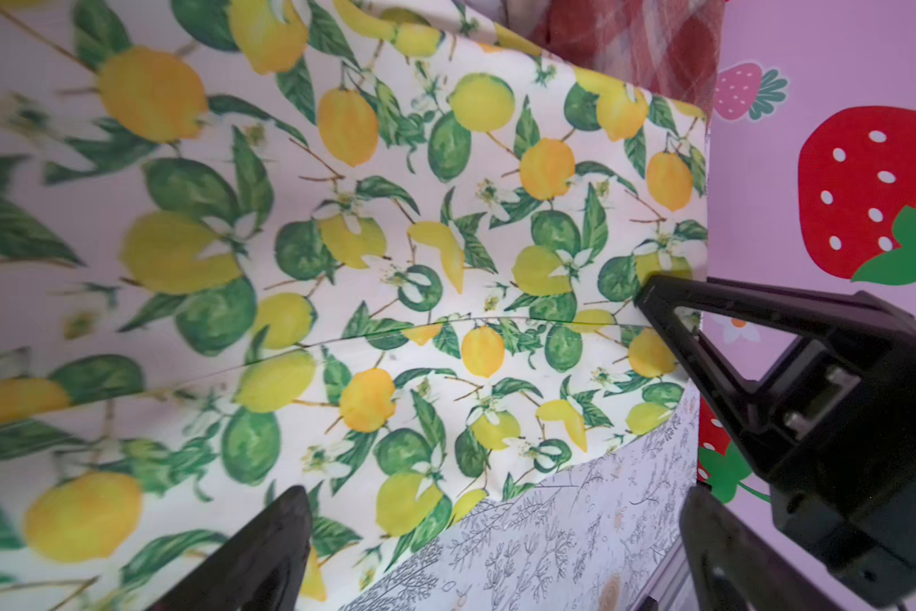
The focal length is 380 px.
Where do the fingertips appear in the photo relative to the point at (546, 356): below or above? The fingertips appear below the point at (546, 356) in the photo.
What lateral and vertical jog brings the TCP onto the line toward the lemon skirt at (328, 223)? The offset is 6.1 cm left and 4.7 cm up.
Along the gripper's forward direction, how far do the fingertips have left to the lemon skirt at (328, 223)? Looks like 7.3 cm.
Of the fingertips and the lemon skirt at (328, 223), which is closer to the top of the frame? The lemon skirt at (328, 223) is closer to the top edge than the fingertips.
